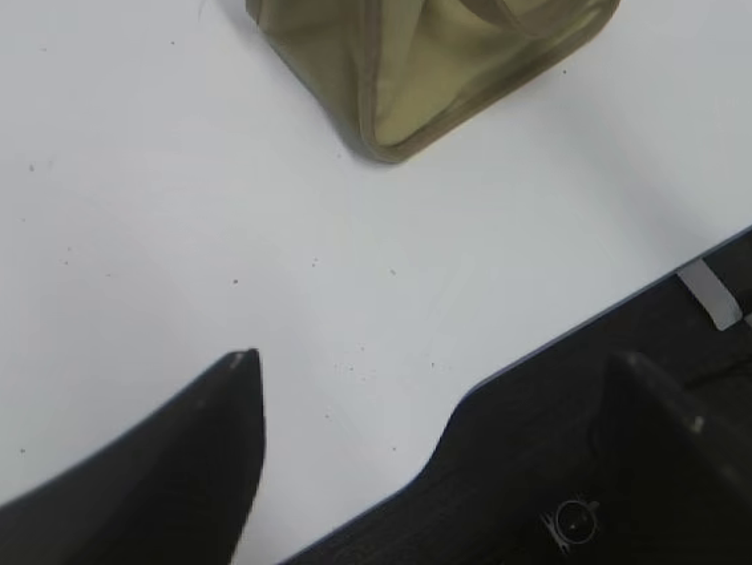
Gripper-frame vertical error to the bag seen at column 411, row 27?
You'd move 2.0in up.
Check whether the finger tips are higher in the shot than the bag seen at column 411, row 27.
No.
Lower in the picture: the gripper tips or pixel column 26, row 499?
Pixel column 26, row 499 is lower in the picture.
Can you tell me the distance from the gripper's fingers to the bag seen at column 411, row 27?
Estimated at 10.7in.
